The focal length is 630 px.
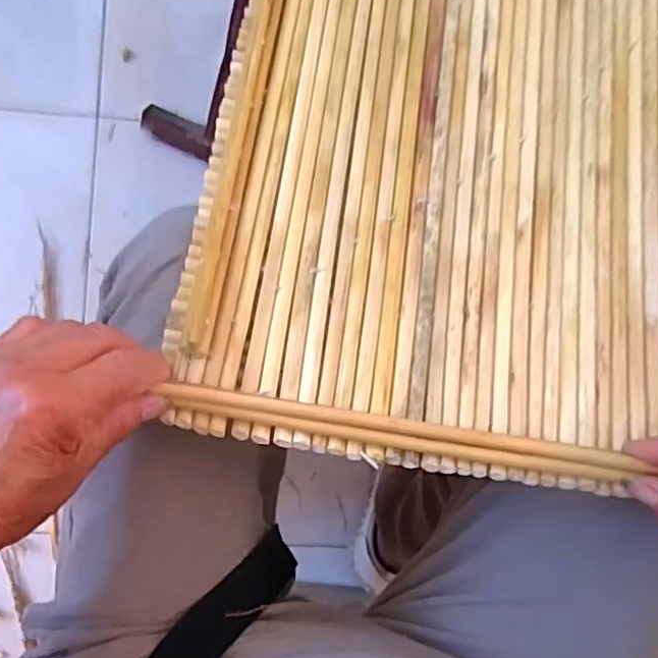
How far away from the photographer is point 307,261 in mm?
352

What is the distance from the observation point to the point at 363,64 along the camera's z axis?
0.417 m

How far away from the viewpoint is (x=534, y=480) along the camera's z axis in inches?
12.34

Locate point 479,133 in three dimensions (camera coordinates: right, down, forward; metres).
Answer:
(0.081, -0.103, 0.403)

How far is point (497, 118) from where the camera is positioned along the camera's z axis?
0.408 meters

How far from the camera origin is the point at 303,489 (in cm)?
71.9

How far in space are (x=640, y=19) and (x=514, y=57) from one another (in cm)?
7.8

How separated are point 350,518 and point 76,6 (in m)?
0.671

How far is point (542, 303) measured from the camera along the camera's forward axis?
35.8 centimetres

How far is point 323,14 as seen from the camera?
0.431 metres

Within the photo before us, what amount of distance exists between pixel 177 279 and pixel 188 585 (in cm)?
16.9

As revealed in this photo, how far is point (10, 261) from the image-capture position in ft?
2.356

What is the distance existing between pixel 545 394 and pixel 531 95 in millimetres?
184

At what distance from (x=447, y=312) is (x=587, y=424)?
0.294ft

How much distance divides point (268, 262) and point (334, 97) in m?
0.117

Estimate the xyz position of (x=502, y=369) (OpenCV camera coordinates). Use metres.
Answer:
(0.086, 0.026, 0.338)

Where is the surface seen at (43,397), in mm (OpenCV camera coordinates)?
(-113, 29, 235)

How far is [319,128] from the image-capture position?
39.3 centimetres
